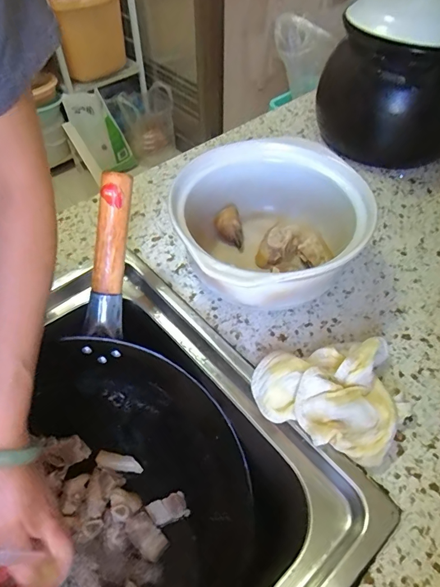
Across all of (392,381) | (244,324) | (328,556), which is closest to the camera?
(328,556)

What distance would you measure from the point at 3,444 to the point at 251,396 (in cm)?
21.3

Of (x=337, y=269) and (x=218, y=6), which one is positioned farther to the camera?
(x=218, y=6)

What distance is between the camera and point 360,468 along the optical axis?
335mm

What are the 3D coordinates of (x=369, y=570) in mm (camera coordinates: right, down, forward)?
(110, 204, 295)

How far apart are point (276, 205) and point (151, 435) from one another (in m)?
0.32

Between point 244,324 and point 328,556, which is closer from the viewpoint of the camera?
point 328,556

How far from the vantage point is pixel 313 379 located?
0.35 m

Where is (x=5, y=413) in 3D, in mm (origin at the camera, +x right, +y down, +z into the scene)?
(-173, 97, 323)

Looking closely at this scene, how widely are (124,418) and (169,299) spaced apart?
167 mm

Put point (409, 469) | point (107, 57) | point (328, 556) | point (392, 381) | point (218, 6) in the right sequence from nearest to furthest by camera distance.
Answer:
point (328, 556) < point (409, 469) < point (392, 381) < point (218, 6) < point (107, 57)

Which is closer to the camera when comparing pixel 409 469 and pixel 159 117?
pixel 409 469

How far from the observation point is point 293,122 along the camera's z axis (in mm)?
689

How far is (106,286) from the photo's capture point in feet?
1.33

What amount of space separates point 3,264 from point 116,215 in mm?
115

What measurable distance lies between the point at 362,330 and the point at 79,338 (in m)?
0.30

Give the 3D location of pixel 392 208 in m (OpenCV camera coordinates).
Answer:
(0.237, -0.117, 0.552)

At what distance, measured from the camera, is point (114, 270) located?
405 mm

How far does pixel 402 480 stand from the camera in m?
0.33

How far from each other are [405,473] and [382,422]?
0.04 metres

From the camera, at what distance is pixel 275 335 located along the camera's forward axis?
422 mm

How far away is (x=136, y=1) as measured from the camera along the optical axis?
5.389 feet

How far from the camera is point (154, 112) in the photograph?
1.87 m
